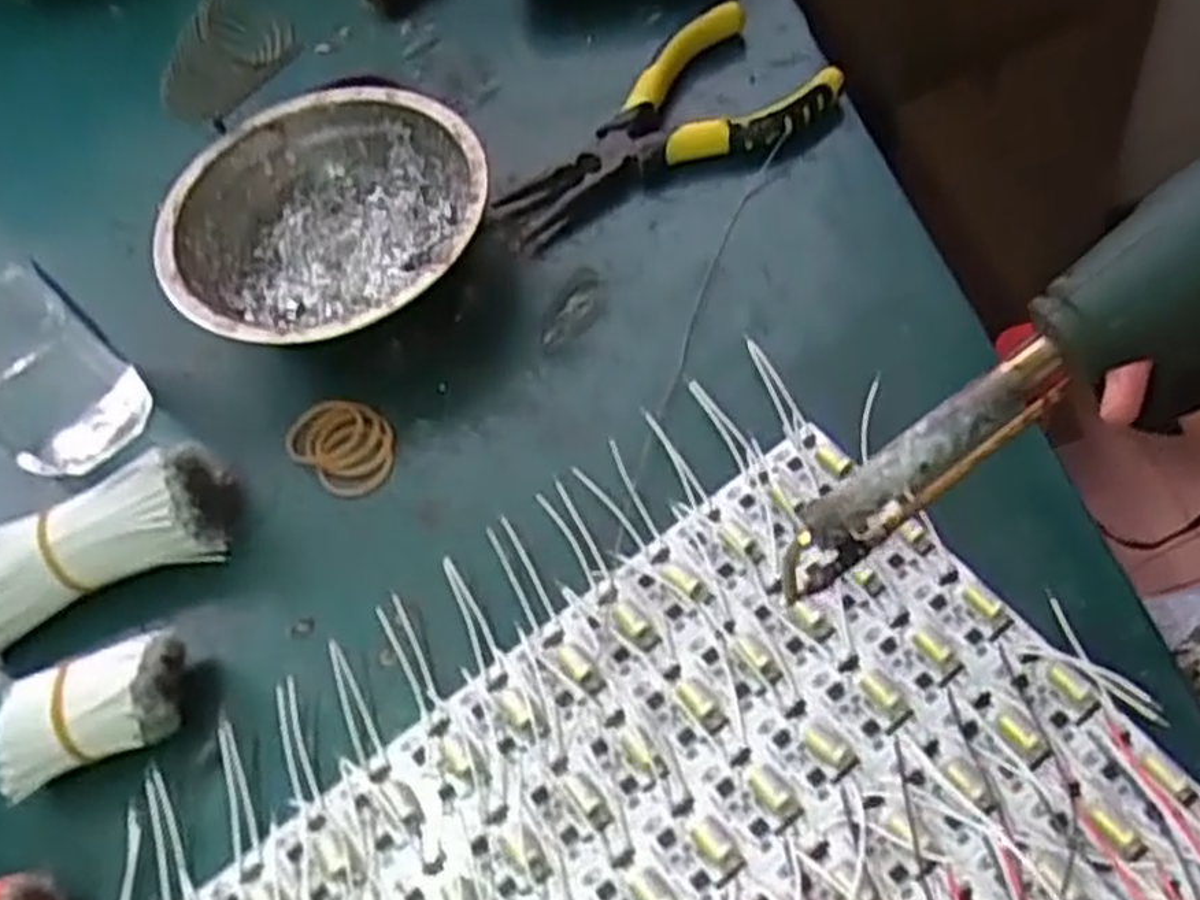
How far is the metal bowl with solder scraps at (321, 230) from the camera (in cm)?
41.7
